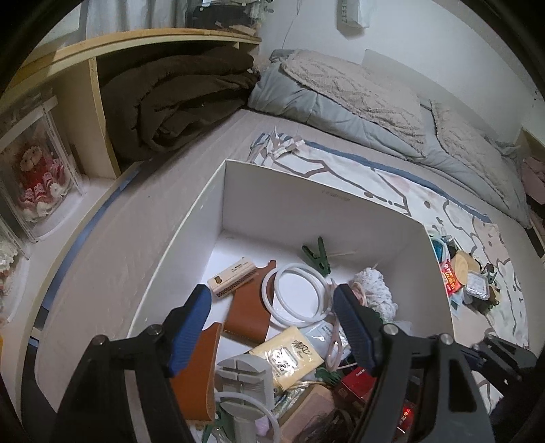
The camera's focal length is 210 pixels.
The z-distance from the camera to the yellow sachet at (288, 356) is 0.176 metres.
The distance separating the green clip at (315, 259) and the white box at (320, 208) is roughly 0.076 metres.
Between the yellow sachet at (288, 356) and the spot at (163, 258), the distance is 0.143 metres.
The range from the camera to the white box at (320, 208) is 0.237 metres.
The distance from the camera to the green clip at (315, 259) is 0.279 metres.
